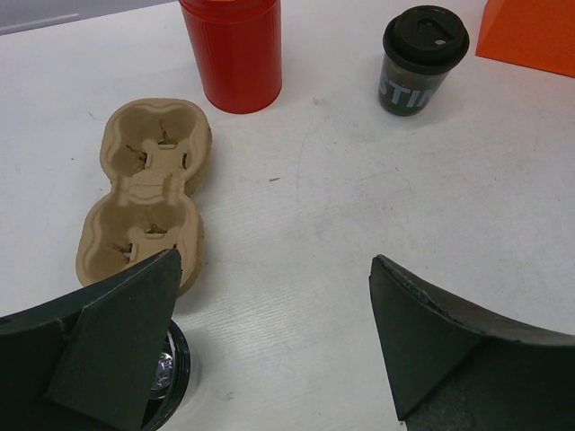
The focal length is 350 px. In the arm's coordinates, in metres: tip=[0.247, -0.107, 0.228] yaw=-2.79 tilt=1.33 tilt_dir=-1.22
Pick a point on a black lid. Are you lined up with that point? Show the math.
Black lid: pixel (426, 39)
Spot straight below the gripper: (281, 331)
Error right in the image ≈ 0.147 m
Error up in the image ≈ 0.272 m
Image right, in the arm's axes = (cos(yaw), sin(yaw)) = (cos(-2.79), sin(-2.79)) = (-0.939, -0.344)
Image up, in the arm's axes = (-sin(yaw), cos(yaw)) = (0.344, -0.939)
Move = error right × image right + error up × image up = 0.147 × (-0.939, -0.344) + 0.272 × (0.344, -0.939) = (-0.044, -0.306) m
New position = tip + move = (0.247, -0.107) + (-0.044, -0.306) = (0.203, -0.413) m
Length of the move = √((-0.044)² + (-0.306)²) = 0.309 m
Lined up (within 0.02 m)? 0.309 ≥ 0.02, so no
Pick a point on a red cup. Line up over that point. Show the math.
Red cup: pixel (234, 33)
Spot straight below the gripper: (281, 331)
Error right in the image ≈ -0.048 m
Error up in the image ≈ 0.268 m
Image right, in the arm's axes = (cos(yaw), sin(yaw)) = (cos(-2.79), sin(-2.79)) = (-0.939, -0.344)
Image up, in the arm's axes = (-sin(yaw), cos(yaw)) = (0.344, -0.939)
Move = error right × image right + error up × image up = -0.048 × (-0.939, -0.344) + 0.268 × (0.344, -0.939) = (0.137, -0.235) m
New position = tip + move = (0.247, -0.107) + (0.137, -0.235) = (0.384, -0.342) m
Length of the move = √(0.137² + (-0.235)²) = 0.272 m
Lined up already (within 0.02 m)? 0.272 ≥ 0.02, so no
